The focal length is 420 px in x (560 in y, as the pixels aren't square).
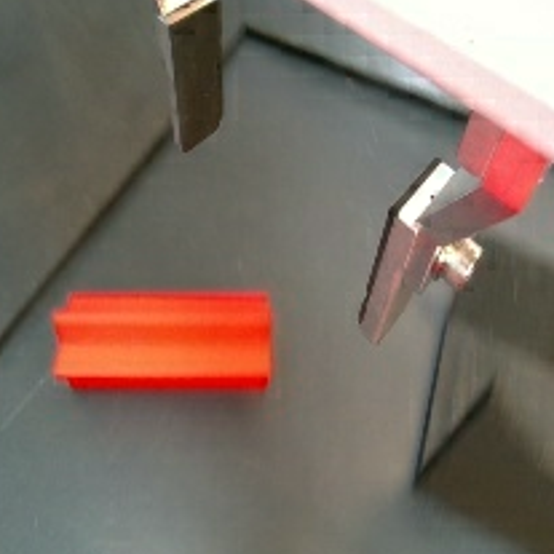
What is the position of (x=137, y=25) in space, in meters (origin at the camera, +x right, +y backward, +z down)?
(-0.095, -0.283, -0.129)

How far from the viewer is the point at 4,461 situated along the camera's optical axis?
18.5 cm

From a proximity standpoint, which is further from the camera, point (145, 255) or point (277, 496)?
point (145, 255)

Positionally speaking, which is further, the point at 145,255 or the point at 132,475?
the point at 145,255

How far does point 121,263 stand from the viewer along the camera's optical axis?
0.803 ft

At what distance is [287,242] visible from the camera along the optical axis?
26.4 centimetres

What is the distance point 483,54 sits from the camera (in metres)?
0.065

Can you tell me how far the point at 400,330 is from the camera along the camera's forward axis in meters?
0.239

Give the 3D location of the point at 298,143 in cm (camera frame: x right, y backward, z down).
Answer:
(1.5, -30.9, -7.3)

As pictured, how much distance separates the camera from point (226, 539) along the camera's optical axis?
0.180m

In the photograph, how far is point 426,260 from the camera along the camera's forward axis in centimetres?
11.4

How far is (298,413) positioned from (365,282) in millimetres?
78

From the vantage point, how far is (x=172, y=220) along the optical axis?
0.263 meters

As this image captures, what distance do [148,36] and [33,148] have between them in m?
0.105

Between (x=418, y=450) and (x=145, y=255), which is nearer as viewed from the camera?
(x=418, y=450)

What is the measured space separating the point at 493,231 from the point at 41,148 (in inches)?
11.08

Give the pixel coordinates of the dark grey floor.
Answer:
(319, 512)

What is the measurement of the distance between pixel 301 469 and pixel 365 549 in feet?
0.124
